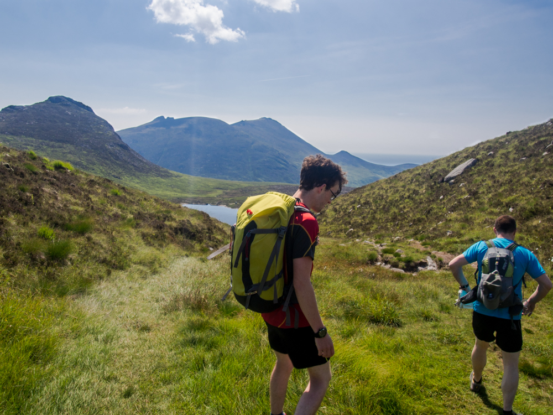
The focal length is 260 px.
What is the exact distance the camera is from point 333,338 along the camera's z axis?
3.86 metres

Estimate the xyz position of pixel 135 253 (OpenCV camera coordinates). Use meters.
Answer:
(-4.44, 1.46, 8.23)

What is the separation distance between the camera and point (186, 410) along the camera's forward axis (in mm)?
2555

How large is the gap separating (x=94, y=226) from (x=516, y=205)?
20.4 metres

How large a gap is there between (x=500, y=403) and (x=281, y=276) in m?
3.30

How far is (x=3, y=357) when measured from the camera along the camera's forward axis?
2.61 metres

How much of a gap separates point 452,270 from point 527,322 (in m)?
3.69

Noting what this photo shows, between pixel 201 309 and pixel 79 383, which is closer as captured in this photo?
pixel 79 383

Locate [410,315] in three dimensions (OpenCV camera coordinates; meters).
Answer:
(2.71, 2.20, 5.30)

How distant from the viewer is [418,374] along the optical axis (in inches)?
127

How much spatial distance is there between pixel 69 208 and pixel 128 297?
528 cm

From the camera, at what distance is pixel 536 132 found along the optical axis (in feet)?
98.7

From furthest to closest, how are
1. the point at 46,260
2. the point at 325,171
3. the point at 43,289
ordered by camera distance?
the point at 46,260, the point at 43,289, the point at 325,171

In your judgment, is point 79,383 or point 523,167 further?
point 523,167

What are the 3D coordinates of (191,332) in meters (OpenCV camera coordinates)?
(-1.31, 1.92, 4.01)

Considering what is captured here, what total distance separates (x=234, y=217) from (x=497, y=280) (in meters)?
39.6

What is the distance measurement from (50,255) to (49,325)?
10.4ft

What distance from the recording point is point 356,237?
74.3 ft

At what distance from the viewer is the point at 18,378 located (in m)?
2.49

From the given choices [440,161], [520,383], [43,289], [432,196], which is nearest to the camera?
[520,383]

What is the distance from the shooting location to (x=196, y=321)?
4.27 metres

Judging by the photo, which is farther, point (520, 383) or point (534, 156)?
point (534, 156)

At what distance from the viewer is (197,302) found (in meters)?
5.02
